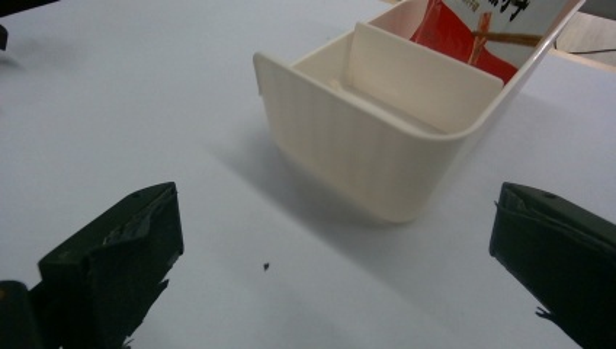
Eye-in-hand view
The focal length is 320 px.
The red packet at <471, 38> sits 236 mm from the camera.
The cream bin at <363, 154> lies at roughly 178 mm from the camera.
Along the camera's viewing axis, the point at <199, 253> is 202 mm out.
Measured from the camera, the divider wall at <424, 69> is 240 mm away.
Depth comparison of the point at <356, 66> and the point at <504, 297>: the farther is the point at <356, 66>.
Looking at the point at <490, 329> and the point at <170, 229>, the one further back is the point at <490, 329>.
From the lens, the point at <270, 159> is about 251 mm away.
